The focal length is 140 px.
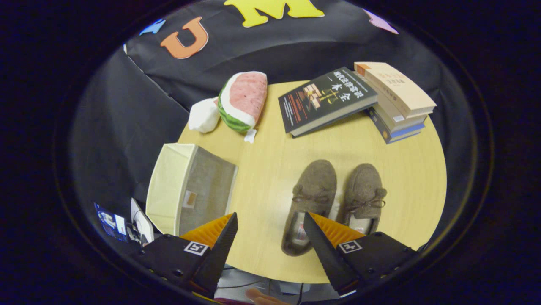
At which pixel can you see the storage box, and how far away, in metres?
[189,195], 0.240 metres

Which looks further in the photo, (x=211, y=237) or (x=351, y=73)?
(x=351, y=73)

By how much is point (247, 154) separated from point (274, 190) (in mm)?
151

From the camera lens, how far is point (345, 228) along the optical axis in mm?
91

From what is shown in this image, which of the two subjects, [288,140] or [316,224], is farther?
[288,140]

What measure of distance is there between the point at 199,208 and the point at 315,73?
733mm

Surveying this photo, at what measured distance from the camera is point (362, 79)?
249mm

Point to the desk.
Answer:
(270, 169)

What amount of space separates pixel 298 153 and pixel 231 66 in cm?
61.5

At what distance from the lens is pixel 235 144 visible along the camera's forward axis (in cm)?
44.5

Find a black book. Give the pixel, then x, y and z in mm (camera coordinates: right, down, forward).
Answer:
(325, 99), at (134, -167, 312)

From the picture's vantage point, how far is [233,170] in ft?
1.271

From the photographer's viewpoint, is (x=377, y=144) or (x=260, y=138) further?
(x=260, y=138)

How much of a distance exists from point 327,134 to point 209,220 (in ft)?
1.348

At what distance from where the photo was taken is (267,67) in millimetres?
522

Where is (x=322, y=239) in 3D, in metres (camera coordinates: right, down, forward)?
(0.037, 0.076, 0.081)

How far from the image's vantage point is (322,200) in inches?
8.50

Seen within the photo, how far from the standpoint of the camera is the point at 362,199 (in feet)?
0.645

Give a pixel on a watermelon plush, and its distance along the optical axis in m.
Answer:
(243,99), 0.372 m

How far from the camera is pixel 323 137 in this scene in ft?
1.165

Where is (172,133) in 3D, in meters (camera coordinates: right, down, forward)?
(-0.816, -0.196, 0.848)
